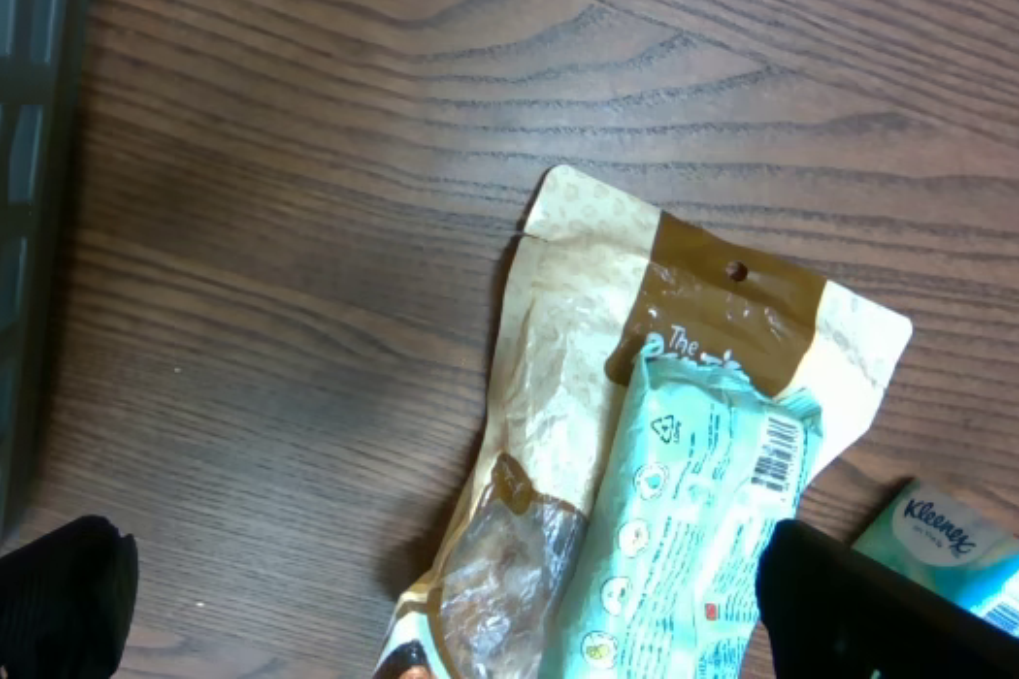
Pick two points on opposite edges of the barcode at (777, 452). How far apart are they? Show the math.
True span ≈ 2.3 cm
Edge pixels: (769, 488), (785, 422)
Apparent span = √((785 - 769)² + (488 - 422)²) = 68 px
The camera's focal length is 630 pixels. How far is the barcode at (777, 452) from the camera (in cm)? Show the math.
Distance = focal length × true span / apparent span = 630 × 2.3 / 68 = 21.3 cm
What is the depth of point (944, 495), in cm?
24.0
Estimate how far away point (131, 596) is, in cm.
9.7
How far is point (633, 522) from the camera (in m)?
0.200
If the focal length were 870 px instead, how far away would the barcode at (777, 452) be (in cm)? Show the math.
Distance = focal length × true span / apparent span = 870 × 2.3 / 68 = 29.4 cm
